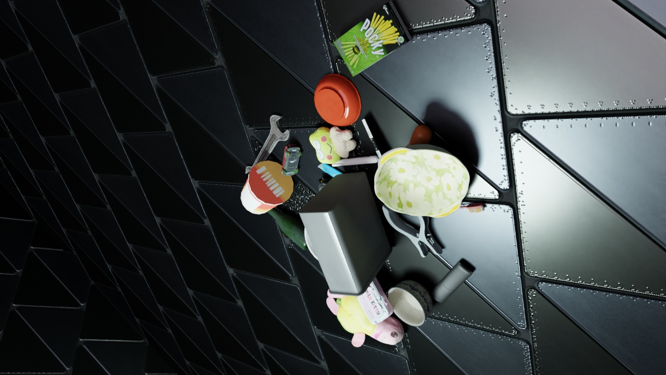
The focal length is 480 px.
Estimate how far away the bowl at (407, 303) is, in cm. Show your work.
Edge pixels: (390, 288), (424, 322)
Physical size ≈ 11.9 cm
Size in pixels = √((424 − 390)² + (322 − 288)²) = 48 px
Distance = focal length × physical size / size in pixels = 480 × 11.9 / 48 = 119.0 cm
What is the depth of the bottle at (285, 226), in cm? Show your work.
Edge pixels: (267, 212), (307, 247)
Physical size ≈ 14.9 cm
Size in pixels = √((307 − 267)² + (247 − 212)²) = 53 px
Distance = focal length × physical size / size in pixels = 480 × 14.9 / 53 = 134.9 cm
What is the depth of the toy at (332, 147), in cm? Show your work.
Edge pixels: (310, 143), (356, 143)
Physical size ≈ 10.8 cm
Size in pixels = 356 − 310 = 46 px
Distance = focal length × physical size / size in pixels = 480 × 10.8 / 46 = 112.7 cm
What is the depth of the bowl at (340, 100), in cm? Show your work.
Edge pixels: (337, 74), (337, 126)
Physical size ≈ 11.7 cm
Size in pixels = 126 − 74 = 52 px
Distance = focal length × physical size / size in pixels = 480 × 11.7 / 52 = 108.0 cm
